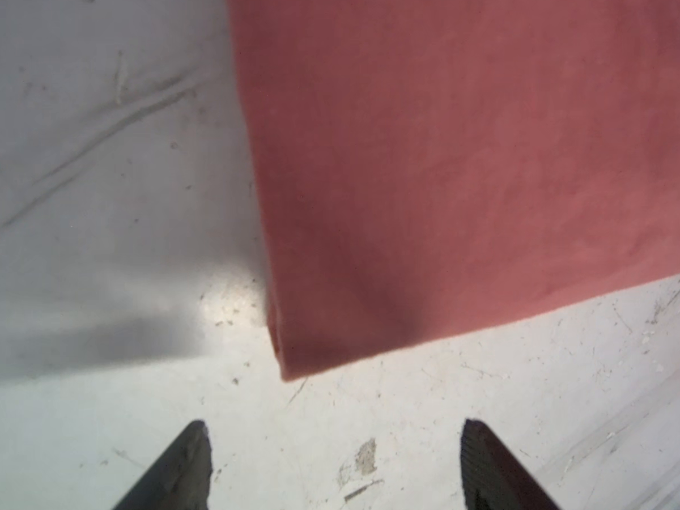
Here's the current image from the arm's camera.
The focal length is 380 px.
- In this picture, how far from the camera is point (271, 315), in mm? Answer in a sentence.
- The distance between the camera and point (271, 315) comes out to 116 mm.
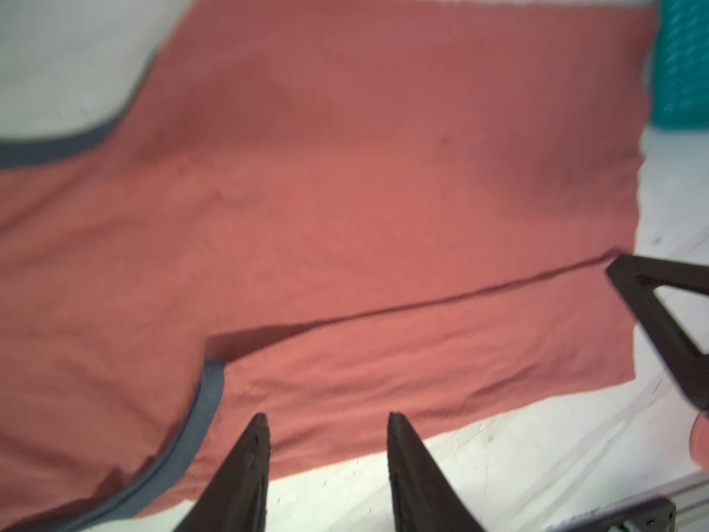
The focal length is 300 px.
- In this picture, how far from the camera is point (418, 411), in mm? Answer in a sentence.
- The distance between the camera and point (418, 411) comes out to 290 mm.
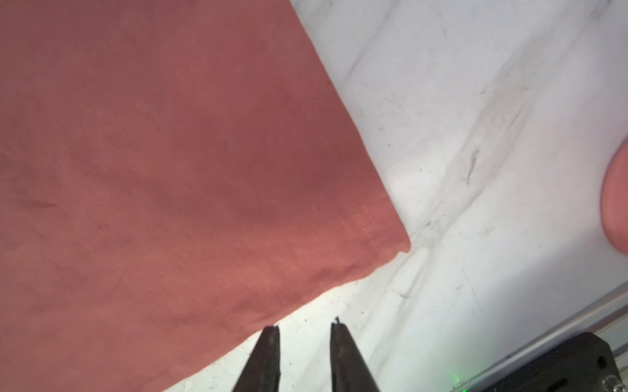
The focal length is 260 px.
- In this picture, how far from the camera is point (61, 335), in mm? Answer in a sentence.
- The distance between the camera and point (61, 335) comes out to 153 mm.
